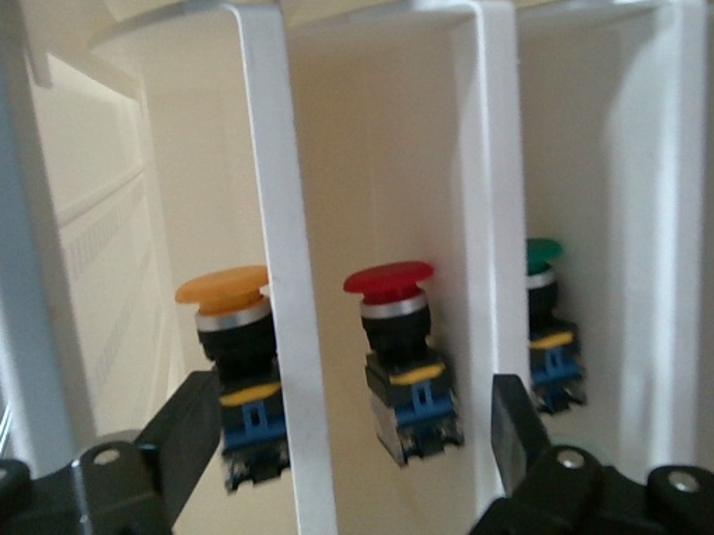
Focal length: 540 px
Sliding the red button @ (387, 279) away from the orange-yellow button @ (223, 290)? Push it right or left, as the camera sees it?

right

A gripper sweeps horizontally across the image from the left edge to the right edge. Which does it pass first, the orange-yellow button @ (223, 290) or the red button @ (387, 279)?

the orange-yellow button

